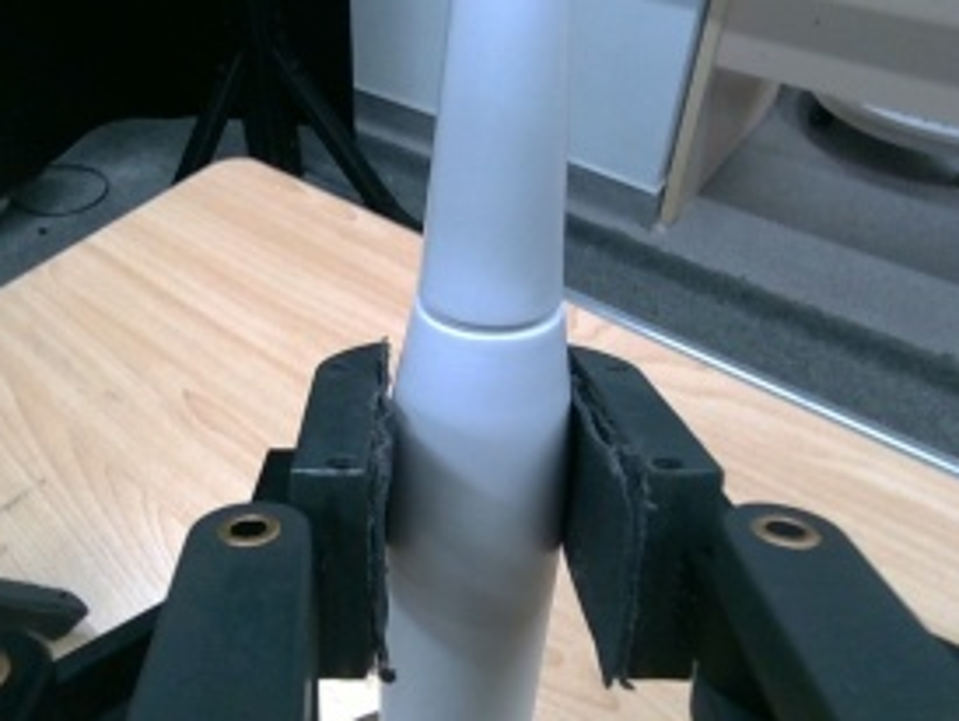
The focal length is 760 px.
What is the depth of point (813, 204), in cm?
145.3
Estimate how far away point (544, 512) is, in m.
0.093
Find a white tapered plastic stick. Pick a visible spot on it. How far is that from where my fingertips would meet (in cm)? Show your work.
Where the fingertips would meet: at (464, 404), depth ≈ 11.2 cm
White tapered plastic stick: at (484, 379), depth ≈ 8.4 cm
Forward = object depth - fingertip depth = 8.4 - 11.2 = -2.8 cm
Right of the fingertips ≈ 0.0 cm
Down from the fingertips ≈ -0.4 cm
Straight-line distance = √(forward² + right² + down²) = √((-2.8)² + 0.0² + (-0.4)²) = 2.8 cm
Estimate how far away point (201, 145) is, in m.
1.404
